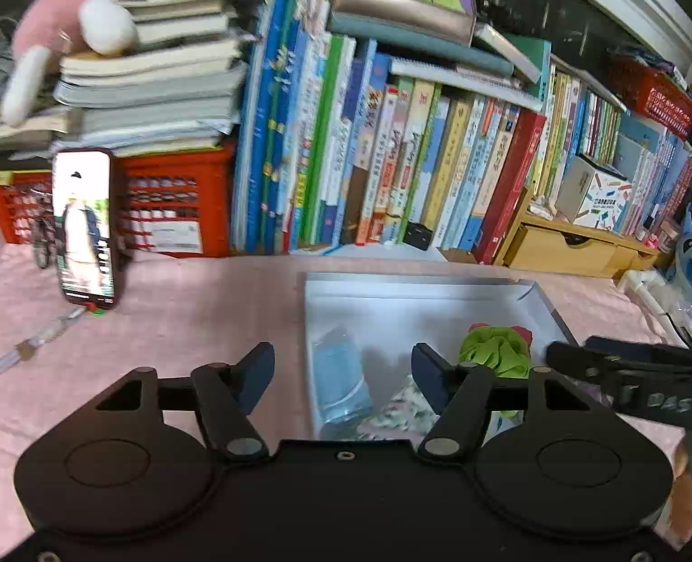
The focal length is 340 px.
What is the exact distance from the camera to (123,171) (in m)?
0.272

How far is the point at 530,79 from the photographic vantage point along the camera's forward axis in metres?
0.311

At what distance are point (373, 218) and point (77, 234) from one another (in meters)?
0.350

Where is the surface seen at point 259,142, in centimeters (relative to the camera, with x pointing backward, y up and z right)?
(-31.1, 13.8, -8.6)

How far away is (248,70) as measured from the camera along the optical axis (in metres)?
0.257

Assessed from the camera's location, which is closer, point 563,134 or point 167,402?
point 167,402

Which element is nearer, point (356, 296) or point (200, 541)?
point (200, 541)

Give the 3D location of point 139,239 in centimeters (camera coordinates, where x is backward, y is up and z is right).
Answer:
(-33.6, 4.5, -23.8)

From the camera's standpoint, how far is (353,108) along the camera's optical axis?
32.1 cm

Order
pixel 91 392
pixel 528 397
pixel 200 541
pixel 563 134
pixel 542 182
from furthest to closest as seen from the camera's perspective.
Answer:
pixel 542 182, pixel 563 134, pixel 91 392, pixel 528 397, pixel 200 541

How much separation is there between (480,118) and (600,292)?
36.0 centimetres

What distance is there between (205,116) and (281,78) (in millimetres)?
79

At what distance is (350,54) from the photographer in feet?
0.914

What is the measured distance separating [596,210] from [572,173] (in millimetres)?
72

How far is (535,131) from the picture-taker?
328mm

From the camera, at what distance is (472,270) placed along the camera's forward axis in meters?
0.441

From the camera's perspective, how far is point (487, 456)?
0.179 ft

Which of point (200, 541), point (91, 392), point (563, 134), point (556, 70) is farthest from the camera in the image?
point (563, 134)

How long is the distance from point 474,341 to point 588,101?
41.5 cm

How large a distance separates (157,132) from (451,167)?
34.2cm

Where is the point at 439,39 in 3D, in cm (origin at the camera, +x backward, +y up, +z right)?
(-27.9, 25.3, 9.9)

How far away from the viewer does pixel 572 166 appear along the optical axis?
1.369ft

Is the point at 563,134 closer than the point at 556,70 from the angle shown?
No
